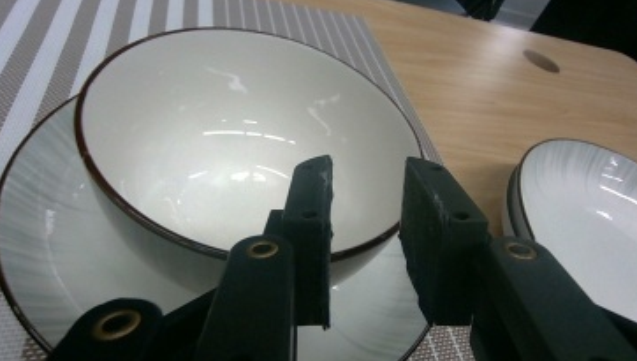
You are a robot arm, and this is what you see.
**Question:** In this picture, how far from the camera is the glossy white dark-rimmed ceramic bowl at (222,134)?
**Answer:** 0.174 m

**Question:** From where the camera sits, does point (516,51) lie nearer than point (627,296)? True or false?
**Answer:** false

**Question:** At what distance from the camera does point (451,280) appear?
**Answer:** 0.062 m

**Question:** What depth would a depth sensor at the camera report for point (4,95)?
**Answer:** 0.203 m

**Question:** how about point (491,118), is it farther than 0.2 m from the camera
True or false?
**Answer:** true

